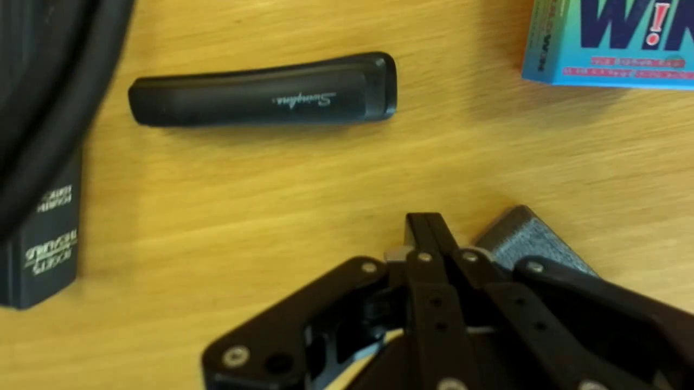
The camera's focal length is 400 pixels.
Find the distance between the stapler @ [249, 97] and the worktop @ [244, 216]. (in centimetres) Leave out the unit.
10.9
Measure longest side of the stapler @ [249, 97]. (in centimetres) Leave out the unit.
16.5
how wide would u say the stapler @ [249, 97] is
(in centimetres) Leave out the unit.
3.4
